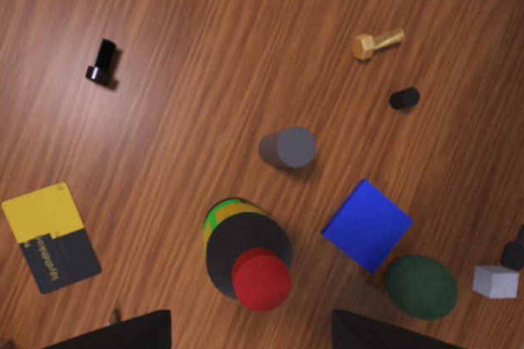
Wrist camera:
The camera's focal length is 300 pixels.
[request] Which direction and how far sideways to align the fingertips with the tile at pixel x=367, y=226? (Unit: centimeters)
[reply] right 11.3
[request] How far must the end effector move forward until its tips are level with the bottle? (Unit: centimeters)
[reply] 3.3
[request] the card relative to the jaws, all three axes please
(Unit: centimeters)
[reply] left 16.8, up 0.9, forward 12.3
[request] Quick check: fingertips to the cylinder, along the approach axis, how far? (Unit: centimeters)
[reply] 8.7
